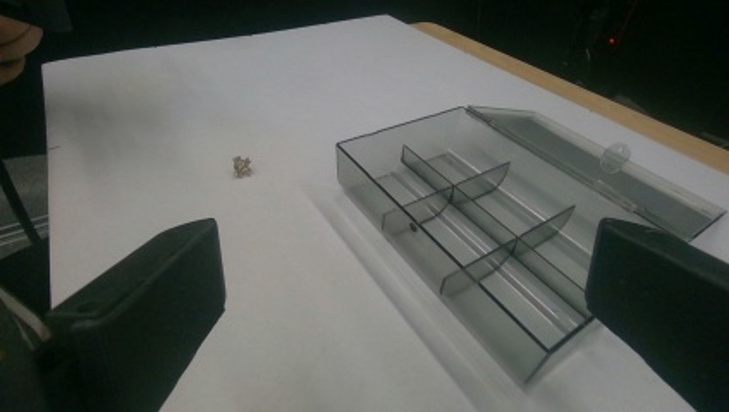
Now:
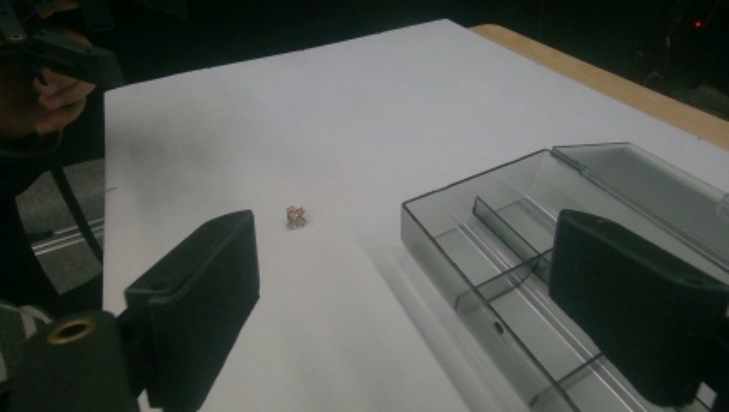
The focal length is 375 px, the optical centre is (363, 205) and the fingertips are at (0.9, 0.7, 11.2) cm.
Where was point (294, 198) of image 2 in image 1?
[241, 152]
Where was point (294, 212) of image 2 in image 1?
[241, 161]
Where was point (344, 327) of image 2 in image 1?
[286, 251]
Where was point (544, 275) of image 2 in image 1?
[461, 207]
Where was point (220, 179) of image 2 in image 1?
[168, 140]
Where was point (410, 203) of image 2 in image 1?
[343, 143]
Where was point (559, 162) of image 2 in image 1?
[472, 116]
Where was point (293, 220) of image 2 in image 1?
[239, 169]
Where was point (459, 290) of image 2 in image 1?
[386, 209]
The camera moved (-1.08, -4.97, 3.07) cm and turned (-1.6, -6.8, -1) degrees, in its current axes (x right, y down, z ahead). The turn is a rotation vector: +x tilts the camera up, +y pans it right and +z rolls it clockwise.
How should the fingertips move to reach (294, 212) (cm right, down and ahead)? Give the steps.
Same point in image 1: (241, 161)
Lens distortion: small
With the camera's turn undone = (241, 161) rotated by (1.6, 6.8, 1) degrees = (289, 150)
Shift in y = 150 - 212 = -62 px
Pixels from centre = 150 - 205 = -55 px
Depth = (focal length × move down - pixels from centre × move ahead) / shift = (375 × (-4.97) - (-55) × 3.07) / (-62) = (-1863.75 - (-168.85)) / (-62) = -1694.9 / (-62) = 27.3 cm
Right of the camera = (x - centre x) × depth / focal length = (294 - 363) × 27.3 / 375 = -5.0 cm
Down from the camera = (y - centre y) × depth / focal length = (212 - 205) × 27.3 / 375 = 0.5 cm
From the fingertips = (right, down, depth) - fingertips = (-5.0, 0.5, 27.3) - (0.9, 0.7, 11.2) = (-5.9, -0.2, 16.1) cm
Between the fingers? no
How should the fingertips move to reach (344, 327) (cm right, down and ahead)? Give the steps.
Same point in image 1: (286, 251)
Lens distortion: small
With the camera's turn undone = (286, 251) rotated by (1.6, 6.8, 1) degrees = (331, 239)
Shift in y = 239 - 327 = -88 px
Pixels from centre = 239 - 205 = 34 px
Depth = (focal length × move down - pixels from centre × move ahead) / shift = (375 × (-4.97) - 34 × 3.07) / (-88) = (-1863.75 - 104.38) / (-88) = -1968.13 / (-88) = 22.4 cm
Right of the camera = (x - centre x) × depth / focal length = (344 - 363) × 22.4 / 375 = -1.1 cm
Down from the camera = (y - centre y) × depth / focal length = (327 - 205) × 22.4 / 375 = 7.3 cm
From the fingertips = (right, down, depth) - fingertips = (-1.1, 7.3, 22.4) - (0.9, 0.7, 11.2) = (-2.0, 6.6, 11.2) cm
Between the fingers? no
